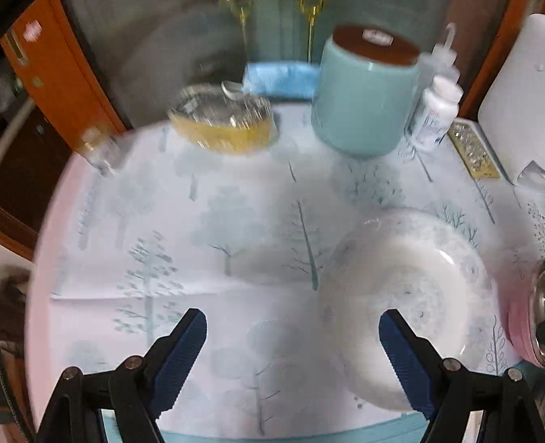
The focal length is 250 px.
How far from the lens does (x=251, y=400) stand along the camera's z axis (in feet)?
0.548

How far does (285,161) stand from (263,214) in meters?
0.071

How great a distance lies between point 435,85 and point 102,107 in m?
0.445

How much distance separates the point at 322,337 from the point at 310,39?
0.347 m

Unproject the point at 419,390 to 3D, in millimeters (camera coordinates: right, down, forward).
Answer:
(49, 56, 58)

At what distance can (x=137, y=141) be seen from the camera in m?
0.321

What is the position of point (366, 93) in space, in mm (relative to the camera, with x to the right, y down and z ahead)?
(83, -120, 195)

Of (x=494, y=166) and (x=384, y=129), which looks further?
(x=494, y=166)

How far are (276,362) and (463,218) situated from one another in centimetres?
25.8

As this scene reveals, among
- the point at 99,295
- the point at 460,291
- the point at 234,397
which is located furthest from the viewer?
the point at 99,295

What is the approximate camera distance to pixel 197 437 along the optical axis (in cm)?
15.0

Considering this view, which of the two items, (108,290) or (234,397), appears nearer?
(234,397)

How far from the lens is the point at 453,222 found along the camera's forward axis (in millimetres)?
228

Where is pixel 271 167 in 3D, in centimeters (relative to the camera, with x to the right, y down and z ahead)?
(-0.1, -6.1, 27.3)

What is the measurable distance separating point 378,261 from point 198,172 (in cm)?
21.6

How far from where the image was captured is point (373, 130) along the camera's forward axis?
0.226m

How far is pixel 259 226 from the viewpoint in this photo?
24.0 centimetres

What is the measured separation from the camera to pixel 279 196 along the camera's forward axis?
0.254 meters

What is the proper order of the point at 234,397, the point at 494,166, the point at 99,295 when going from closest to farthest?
the point at 234,397 < the point at 99,295 < the point at 494,166

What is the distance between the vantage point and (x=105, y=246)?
0.244 meters

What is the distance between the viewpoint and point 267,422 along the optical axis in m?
0.157

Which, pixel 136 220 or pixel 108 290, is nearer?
pixel 108 290

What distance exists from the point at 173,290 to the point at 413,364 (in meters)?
0.208
